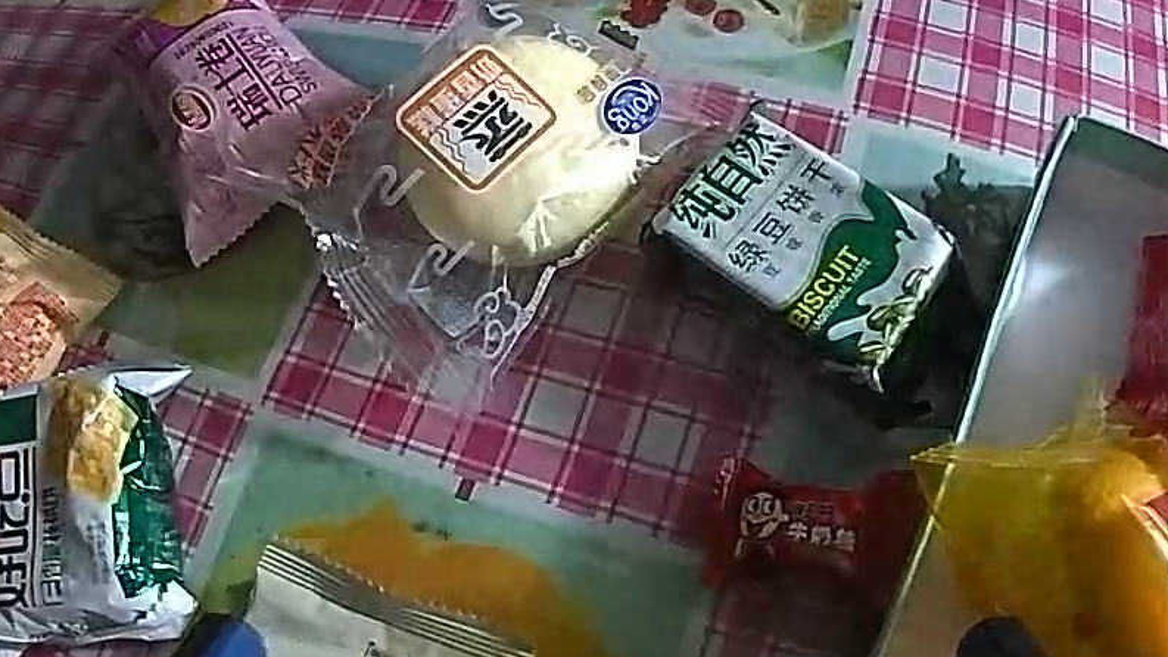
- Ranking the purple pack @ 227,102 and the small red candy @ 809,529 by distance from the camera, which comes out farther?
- The purple pack, by depth.
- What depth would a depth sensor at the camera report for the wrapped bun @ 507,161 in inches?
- Roughly 7.7in from the viewpoint.
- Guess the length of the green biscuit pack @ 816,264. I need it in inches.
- It comes to about 2.5in.
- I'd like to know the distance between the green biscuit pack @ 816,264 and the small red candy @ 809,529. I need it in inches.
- They're about 2.3in apart.
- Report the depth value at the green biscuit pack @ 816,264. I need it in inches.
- Estimated at 7.6in.
